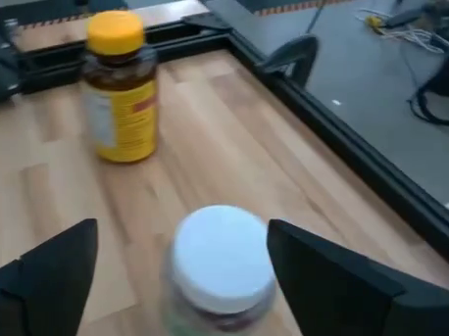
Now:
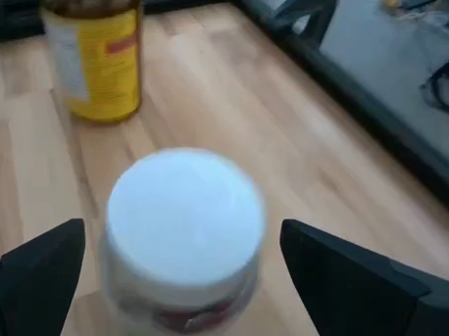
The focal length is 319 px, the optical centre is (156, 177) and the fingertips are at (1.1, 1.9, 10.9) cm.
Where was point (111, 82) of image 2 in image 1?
[134, 134]
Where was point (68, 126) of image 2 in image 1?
[96, 167]
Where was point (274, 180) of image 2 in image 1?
[270, 206]
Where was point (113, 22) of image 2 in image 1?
[137, 90]
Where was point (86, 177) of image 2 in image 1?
[116, 210]
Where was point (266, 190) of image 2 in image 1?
[264, 215]
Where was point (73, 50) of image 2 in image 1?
[105, 111]
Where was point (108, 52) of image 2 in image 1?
[133, 112]
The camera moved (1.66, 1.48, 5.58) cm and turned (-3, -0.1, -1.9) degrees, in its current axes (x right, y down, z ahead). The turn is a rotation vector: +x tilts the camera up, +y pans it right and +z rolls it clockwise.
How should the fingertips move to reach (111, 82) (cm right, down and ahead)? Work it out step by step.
Match in image 1: (134, 134)
Lens distortion: small
Without the rotation = (134, 134) rotated by (3, 0.1, 1.9) degrees = (136, 116)
Parallax in y = 116 - 82 = 34 px
Pixels from centre = 116 - 177 = -61 px
Depth = (focal length * move down - pixels from centre * move ahead) / parallax = (319 * 1.48 - (-61) * 5.58) / 34 = (472.12 - (-340.38)) / 34 = 812.5 / 34 = 23.9 cm
Right of the camera = (x - centre x) * depth / focal length = (111 - 156) * 23.9 / 319 = -3.4 cm
Down from the camera = (y - centre y) * depth / focal length = (82 - 177) * 23.9 / 319 = -7.1 cm
From the fingertips = (right, down, depth) - fingertips = (-3.4, -7.1, 23.9) - (1.1, 1.9, 10.9) = (-4.5, -9.0, 13.0) cm
If I closed now, would that point be between the fingertips? no
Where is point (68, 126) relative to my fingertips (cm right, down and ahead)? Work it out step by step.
Match in image 1: (96, 167)
Lens distortion: small
Without the rotation = (96, 167) rotated by (3, 0.1, 1.9) degrees = (97, 148)
Parallax in x = 97 - 68 = 29 px
Pixels from centre = 97 - 156 = -59 px
Depth = (focal length * move right - pixels from centre * move ahead) / parallax = (319 * 1.66 - (-59) * 5.58) / 29 = (529.54 - (-329.22)) / 29 = 858.76 / 29 = 29.6 cm
Right of the camera = (x - centre x) * depth / focal length = (68 - 156) * 29.6 / 319 = -8.2 cm
Down from the camera = (y - centre y) * depth / focal length = (126 - 177) * 29.6 / 319 = -4.7 cm
From the fingertips = (right, down, depth) - fingertips = (-8.2, -4.7, 29.6) - (1.1, 1.9, 10.9) = (-9.3, -6.6, 18.7) cm
If I closed now, would that point be between the fingertips? no
